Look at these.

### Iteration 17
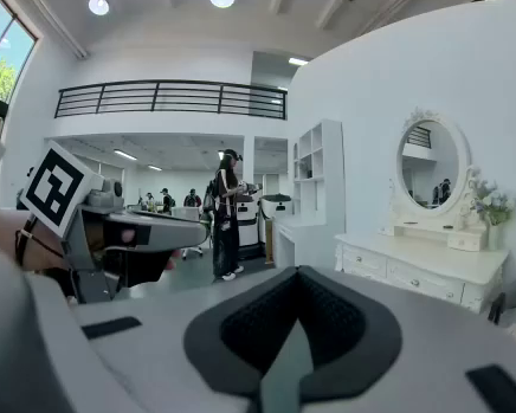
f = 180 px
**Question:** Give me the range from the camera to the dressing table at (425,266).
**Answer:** 0.52 m.

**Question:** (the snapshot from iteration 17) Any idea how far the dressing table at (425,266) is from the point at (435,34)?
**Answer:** 1.43 m.


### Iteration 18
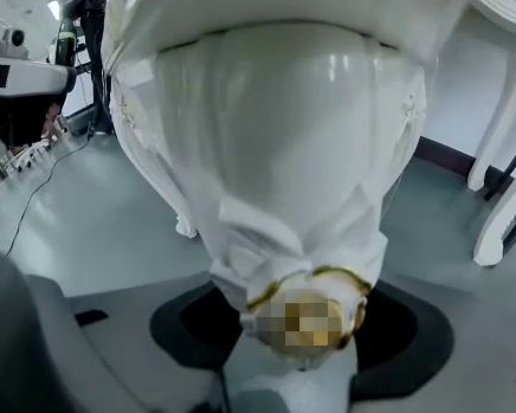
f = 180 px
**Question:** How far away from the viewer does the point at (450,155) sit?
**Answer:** 0.45 m.

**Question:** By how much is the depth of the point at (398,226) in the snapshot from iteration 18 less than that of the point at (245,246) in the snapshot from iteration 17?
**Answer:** 2.70 m.

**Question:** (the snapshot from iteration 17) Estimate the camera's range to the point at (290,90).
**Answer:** 3.43 m.

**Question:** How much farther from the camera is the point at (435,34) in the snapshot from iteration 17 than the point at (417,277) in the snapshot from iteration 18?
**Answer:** 0.10 m.

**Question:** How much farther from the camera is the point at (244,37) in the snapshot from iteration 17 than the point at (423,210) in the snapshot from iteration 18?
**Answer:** 3.09 m.

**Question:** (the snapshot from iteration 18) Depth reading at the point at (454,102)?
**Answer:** 0.33 m.

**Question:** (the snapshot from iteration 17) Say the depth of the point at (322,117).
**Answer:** 2.11 m.

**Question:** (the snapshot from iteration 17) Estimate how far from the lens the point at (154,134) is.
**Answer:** 3.69 m.

